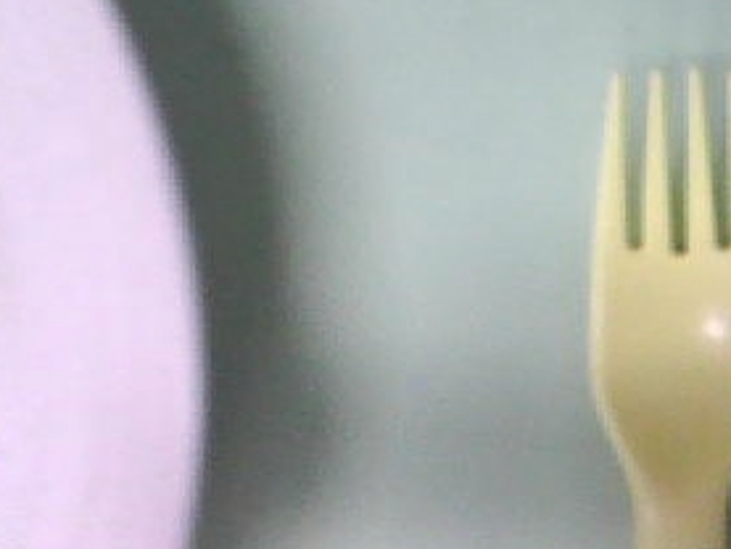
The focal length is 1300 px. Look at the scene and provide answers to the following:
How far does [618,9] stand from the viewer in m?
0.189

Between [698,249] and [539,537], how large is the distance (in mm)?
49

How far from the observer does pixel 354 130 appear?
0.648ft

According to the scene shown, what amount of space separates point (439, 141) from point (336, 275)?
0.084ft

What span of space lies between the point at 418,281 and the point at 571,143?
0.100 feet

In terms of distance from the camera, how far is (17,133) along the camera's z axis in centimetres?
20.7

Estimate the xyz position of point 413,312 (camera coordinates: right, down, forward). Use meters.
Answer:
(0.007, 0.006, 0.196)

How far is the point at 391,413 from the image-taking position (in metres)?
0.197

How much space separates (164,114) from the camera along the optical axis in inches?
8.07

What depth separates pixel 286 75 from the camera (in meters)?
0.200

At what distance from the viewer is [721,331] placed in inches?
7.12

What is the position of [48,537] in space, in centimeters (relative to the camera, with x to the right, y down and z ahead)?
(-4.9, 4.1, 20.8)

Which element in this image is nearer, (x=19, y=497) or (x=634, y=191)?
(x=634, y=191)

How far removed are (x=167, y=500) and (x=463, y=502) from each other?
0.143ft

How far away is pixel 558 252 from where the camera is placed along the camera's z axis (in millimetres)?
191

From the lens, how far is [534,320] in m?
0.192

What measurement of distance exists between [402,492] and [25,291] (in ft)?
0.216

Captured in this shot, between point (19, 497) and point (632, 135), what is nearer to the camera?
point (632, 135)

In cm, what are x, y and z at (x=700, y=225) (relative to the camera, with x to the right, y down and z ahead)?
(4.8, -0.7, 18.2)
